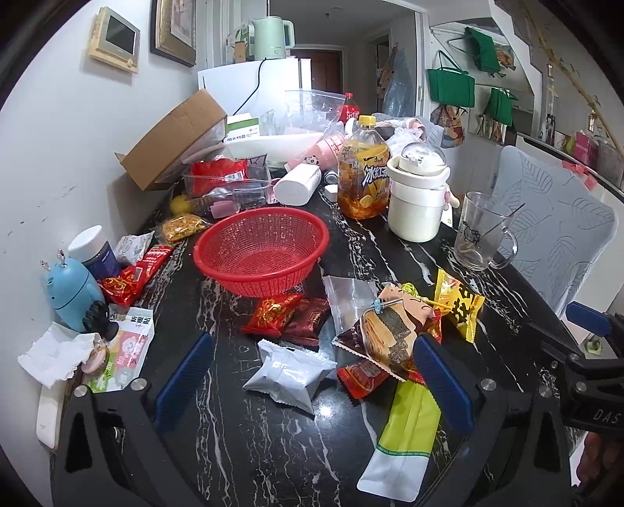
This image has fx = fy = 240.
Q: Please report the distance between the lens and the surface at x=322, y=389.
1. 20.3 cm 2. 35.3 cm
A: 1
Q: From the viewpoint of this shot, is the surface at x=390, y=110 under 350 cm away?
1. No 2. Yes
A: 2
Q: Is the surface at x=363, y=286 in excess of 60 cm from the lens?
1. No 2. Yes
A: 1
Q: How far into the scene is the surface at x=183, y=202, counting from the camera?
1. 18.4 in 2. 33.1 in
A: 1
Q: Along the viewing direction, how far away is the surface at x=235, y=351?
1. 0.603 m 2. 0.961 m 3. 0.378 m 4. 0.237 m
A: 4
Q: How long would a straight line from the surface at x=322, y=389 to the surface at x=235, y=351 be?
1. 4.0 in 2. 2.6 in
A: 1
